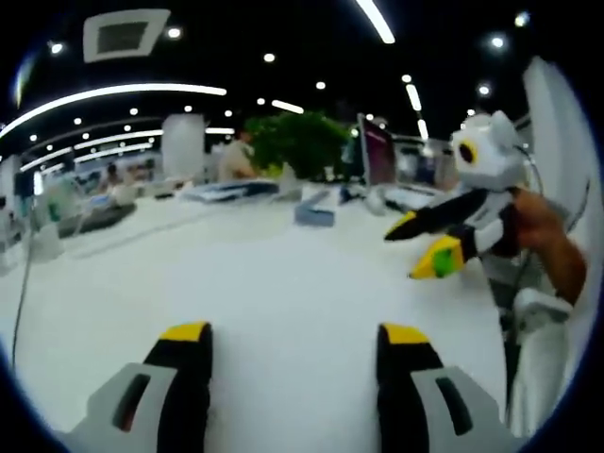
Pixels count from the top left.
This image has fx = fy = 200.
depth reading for the plant @ x=297, y=142 (centimetres) = 45.5
est. distance the plant @ x=297, y=142 to the white table @ x=283, y=284 (centimetres) = 38.8
the white table @ x=283, y=284 or pixel x=258, y=218 nearer camera = white table @ x=283, y=284
depth to pixel x=182, y=243 (centimetres) = 25.7
